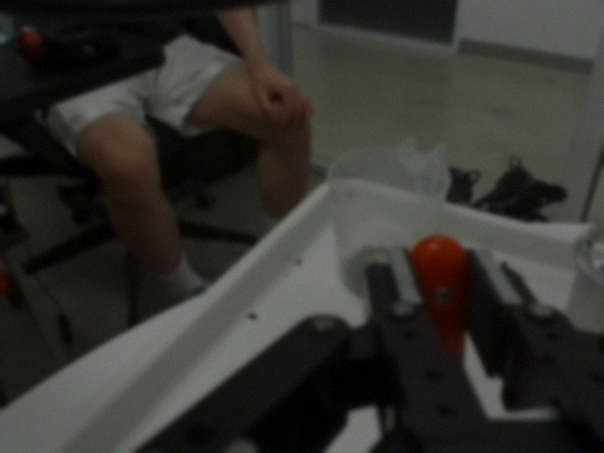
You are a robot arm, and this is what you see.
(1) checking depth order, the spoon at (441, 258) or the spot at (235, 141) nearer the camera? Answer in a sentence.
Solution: It looks like the spoon at (441, 258) is nearer.
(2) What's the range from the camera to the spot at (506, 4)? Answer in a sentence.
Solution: I'd say 286 cm.
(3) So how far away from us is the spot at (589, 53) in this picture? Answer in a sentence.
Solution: The spot at (589, 53) sits about 274 cm away.
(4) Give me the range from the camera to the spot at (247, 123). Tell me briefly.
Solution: Close to 115 cm.
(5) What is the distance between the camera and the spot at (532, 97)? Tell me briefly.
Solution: 257 cm from the camera.
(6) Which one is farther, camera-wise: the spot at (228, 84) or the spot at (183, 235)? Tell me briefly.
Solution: Farther: the spot at (183, 235)
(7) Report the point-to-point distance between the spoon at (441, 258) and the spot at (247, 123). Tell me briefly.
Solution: Estimated: 103 cm.
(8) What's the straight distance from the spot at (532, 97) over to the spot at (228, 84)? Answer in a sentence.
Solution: It comes to 194 cm.
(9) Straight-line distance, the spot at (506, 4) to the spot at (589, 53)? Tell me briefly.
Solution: Around 50 cm.
